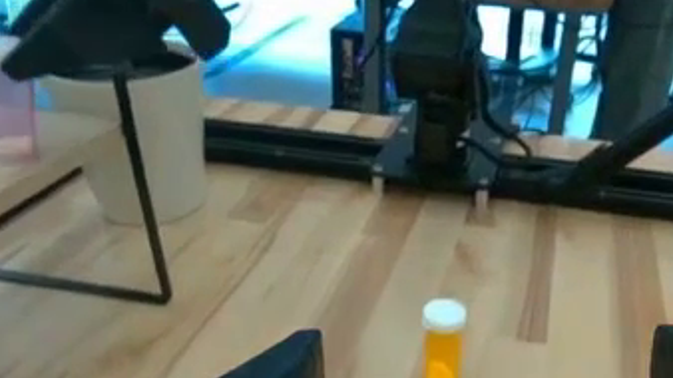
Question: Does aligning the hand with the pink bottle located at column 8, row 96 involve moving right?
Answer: no

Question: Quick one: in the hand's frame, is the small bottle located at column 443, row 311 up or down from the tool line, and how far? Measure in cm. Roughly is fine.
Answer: Shift 12cm down.

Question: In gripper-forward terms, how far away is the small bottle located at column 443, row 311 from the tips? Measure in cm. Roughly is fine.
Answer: I'd say 26cm.

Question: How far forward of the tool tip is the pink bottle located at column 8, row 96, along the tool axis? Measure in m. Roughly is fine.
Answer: Approx. 0.25m.

